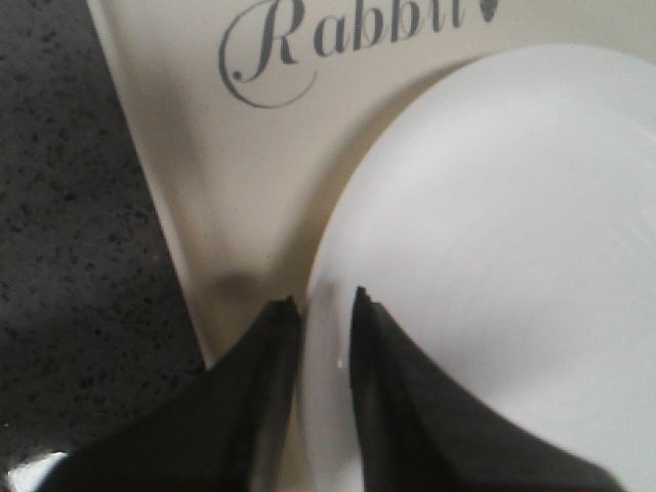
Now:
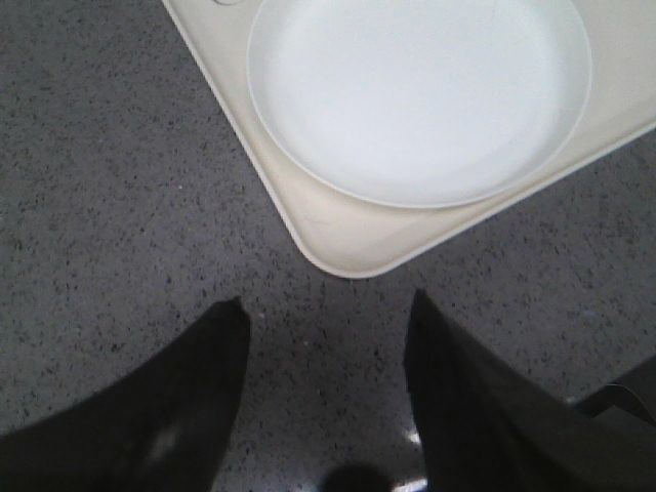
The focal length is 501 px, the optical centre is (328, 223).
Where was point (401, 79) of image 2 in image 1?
[546, 361]
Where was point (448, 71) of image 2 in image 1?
[617, 358]
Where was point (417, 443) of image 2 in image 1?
out of view
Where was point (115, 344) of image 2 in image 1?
out of view
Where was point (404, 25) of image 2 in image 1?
[565, 245]
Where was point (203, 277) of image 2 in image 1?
out of view
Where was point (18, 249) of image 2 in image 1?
out of view
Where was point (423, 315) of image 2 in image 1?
on the gripper
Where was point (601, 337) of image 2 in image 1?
out of view
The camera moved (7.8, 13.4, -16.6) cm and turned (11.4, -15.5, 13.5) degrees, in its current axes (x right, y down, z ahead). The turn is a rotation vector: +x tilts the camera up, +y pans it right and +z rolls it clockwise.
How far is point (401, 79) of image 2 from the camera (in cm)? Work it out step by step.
Same point in image 1: (546, 361)
Lens distortion: small
Corrected for the turn = (546, 361) rotated by (-11.4, 15.5, -13.5) degrees = (811, 425)
Parallax in x = 811 − 401 = 410 px
Pixels from centre = 811 − 328 = 483 px
Depth = (focal length × move right − pixels from centre × move ahead) ÷ parallax = (501 × 7.8 − 483 × (-16.6)) ÷ 410 = (3907.8 − (-8017.8)) ÷ 410 = 11925.6 ÷ 410 = 29.1 cm
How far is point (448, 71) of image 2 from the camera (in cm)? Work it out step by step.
Same point in image 1: (617, 358)
Lens distortion: small
Corrected for the turn = (617, 358) rotated by (-11.4, 15.5, -13.5) degrees = (920, 405)
Parallax in x = 920 − 448 = 472 px
Pixels from centre = 920 − 328 = 592 px
Depth = (focal length × move right − pixels from centre × move ahead) ÷ parallax = (501 × 7.8 − 592 × (-16.6)) ÷ 472 = (3907.8 − (-9827.2)) ÷ 472 = 13735 ÷ 472 = 29.1 cm
